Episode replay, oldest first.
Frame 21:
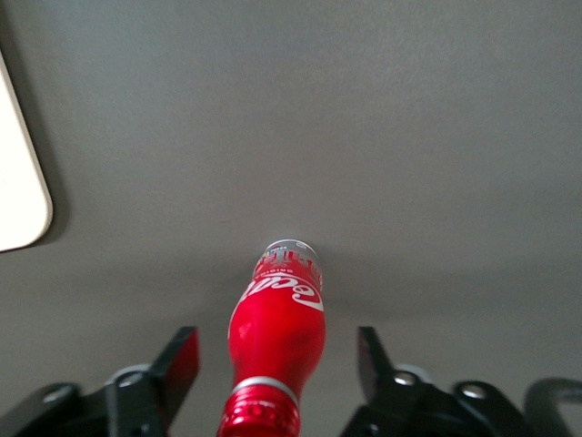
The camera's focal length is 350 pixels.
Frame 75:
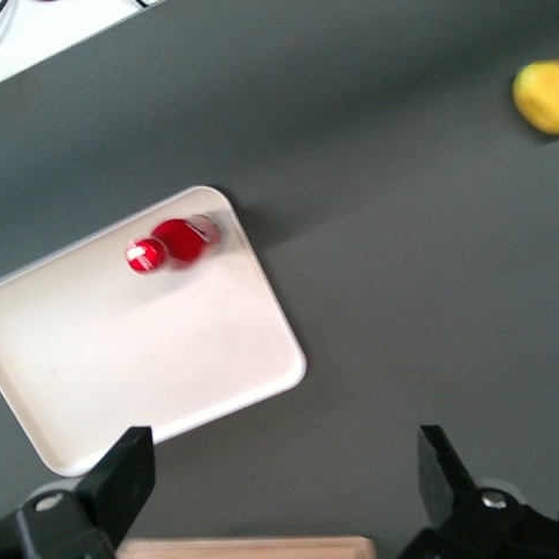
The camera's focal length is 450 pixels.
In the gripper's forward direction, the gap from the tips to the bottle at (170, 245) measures 31.6 centimeters.
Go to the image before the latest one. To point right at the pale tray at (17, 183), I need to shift 21.3 centimeters left and 6.5 centimeters up.
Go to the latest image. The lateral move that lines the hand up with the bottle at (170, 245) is 13.5 centimeters left.
